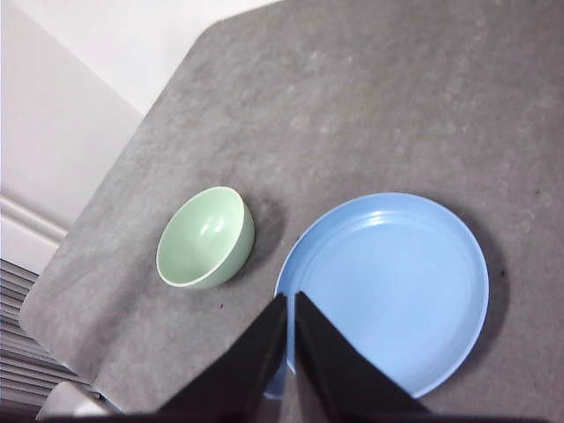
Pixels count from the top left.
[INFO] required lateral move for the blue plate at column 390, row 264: right
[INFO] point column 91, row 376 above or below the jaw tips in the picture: below
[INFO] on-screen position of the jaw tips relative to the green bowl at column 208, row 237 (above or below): below
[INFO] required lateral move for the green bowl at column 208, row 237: left
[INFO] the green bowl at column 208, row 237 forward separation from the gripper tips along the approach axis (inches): 15.6
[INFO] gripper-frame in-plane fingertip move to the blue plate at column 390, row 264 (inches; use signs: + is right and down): (3.8, 4.5)
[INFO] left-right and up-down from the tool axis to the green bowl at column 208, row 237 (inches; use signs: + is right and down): (-4.4, 6.4)
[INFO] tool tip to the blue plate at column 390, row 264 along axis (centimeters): 23.0
